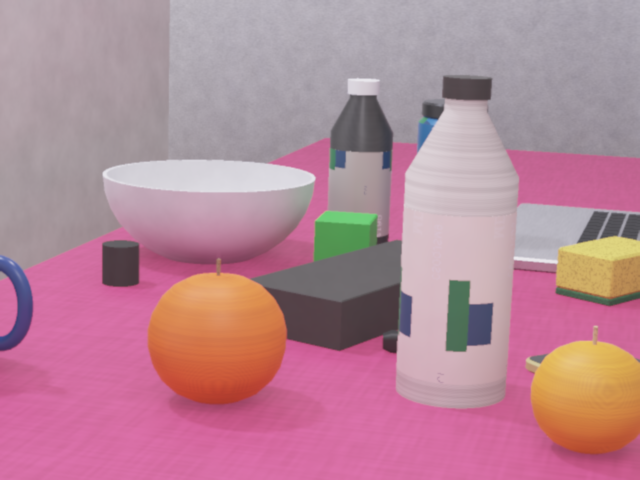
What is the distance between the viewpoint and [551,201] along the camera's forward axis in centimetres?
159.3

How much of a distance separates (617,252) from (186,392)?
460mm

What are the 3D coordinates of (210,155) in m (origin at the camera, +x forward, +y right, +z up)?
(4.459, -0.370, 0.285)

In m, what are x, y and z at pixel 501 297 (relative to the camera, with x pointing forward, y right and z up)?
(0.807, 0.111, -0.035)

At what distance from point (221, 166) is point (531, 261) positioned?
1.054ft

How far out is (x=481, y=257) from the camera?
79.2cm

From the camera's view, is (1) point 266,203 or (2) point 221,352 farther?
(1) point 266,203

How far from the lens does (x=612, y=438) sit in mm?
714

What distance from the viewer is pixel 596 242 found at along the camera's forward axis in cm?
113.5

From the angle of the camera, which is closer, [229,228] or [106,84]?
[229,228]

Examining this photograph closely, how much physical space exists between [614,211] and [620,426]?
78.4 centimetres

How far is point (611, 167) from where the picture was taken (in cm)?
191.1

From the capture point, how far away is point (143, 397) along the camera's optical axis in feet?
2.66

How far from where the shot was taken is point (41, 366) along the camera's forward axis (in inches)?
34.08

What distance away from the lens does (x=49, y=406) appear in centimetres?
78.7

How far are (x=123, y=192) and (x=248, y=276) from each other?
13.1cm

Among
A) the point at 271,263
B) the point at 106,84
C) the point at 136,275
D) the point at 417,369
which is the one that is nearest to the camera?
the point at 417,369
